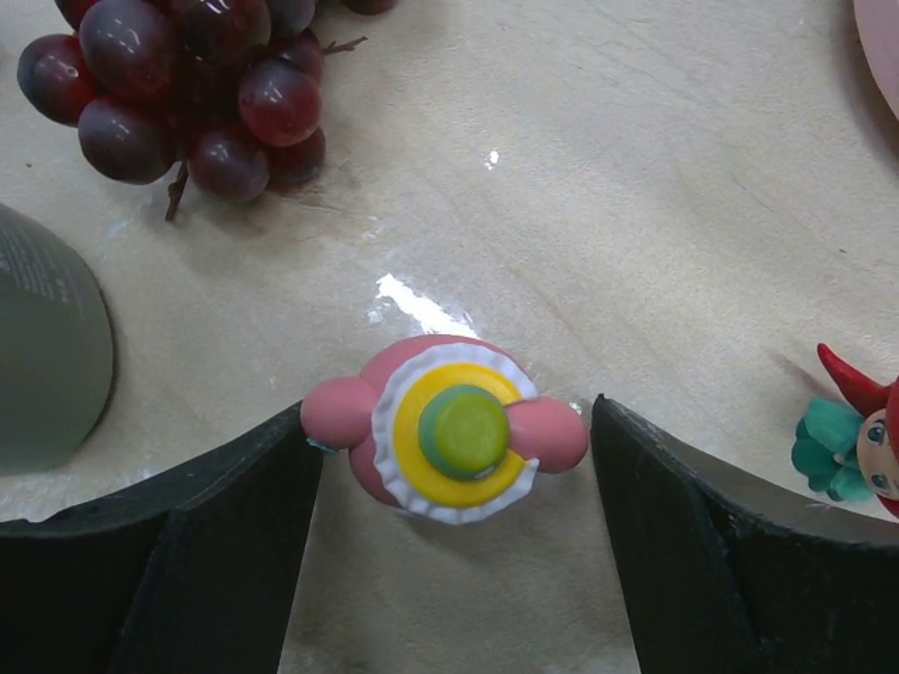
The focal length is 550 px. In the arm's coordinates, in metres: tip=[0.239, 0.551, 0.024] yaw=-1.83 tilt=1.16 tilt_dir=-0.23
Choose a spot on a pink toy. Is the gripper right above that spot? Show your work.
Pink toy: pixel (447, 431)
Where the gripper would land: (455, 412)
Error right in the image: about 0.002 m
Error up in the image: about -0.013 m
Image right, in the arm's axes = (cos(yaw), sin(yaw)) = (cos(-1.83), sin(-1.83)) = (-0.256, -0.967)
Image up, in the arm's axes = (-sin(yaw), cos(yaw)) = (0.967, -0.256)
Move = error right * image right + error up * image up = 0.002 * (-0.256, -0.967) + (-0.013) * (0.967, -0.256) = (-0.013, 0.001) m
New position = tip + move = (0.239, 0.551) + (-0.013, 0.001) = (0.226, 0.552) m
Length of the move = sqrt((-0.013)^2 + 0.001^2) = 0.013 m
Lined up (within 0.02 m)? 0.013 < 0.02, so yes
